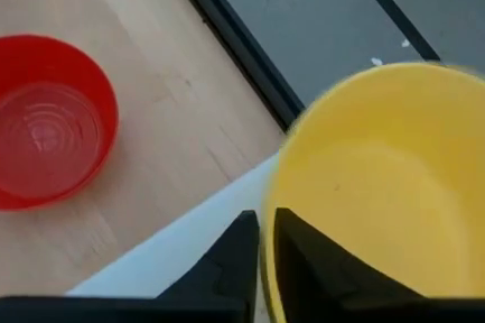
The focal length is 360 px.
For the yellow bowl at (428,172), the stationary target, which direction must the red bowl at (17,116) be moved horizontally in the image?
right

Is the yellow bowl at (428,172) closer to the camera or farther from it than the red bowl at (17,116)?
closer

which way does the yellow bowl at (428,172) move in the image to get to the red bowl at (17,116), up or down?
up

